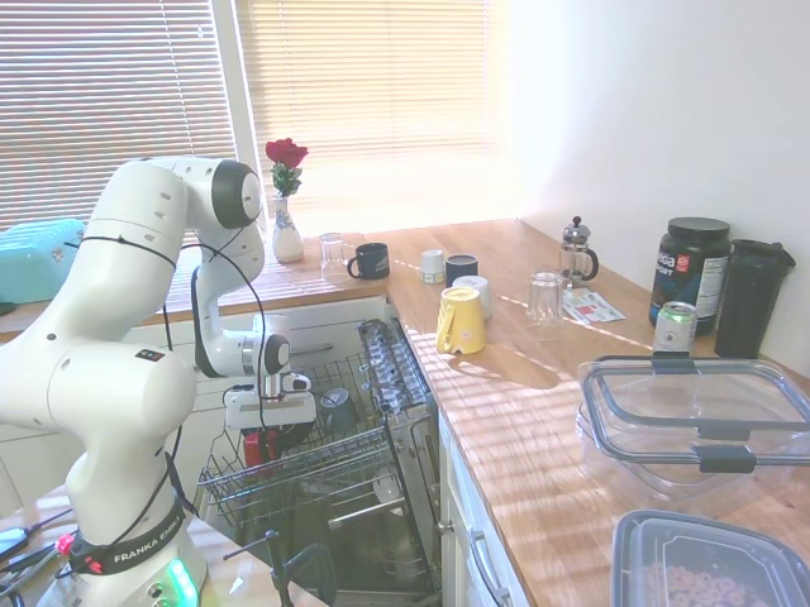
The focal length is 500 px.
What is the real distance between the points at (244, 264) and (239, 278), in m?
0.031
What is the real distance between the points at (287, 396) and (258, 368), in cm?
15.0
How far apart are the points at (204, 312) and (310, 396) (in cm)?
32.2
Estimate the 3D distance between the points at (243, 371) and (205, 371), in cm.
7.7
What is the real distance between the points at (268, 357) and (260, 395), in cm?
15.6
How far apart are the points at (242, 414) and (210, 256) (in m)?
0.404
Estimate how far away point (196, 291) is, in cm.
93.1
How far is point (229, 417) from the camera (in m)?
1.096
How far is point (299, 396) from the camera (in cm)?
114.6
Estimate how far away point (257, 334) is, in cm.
102.2
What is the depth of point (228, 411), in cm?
109.4
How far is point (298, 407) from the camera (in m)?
1.147
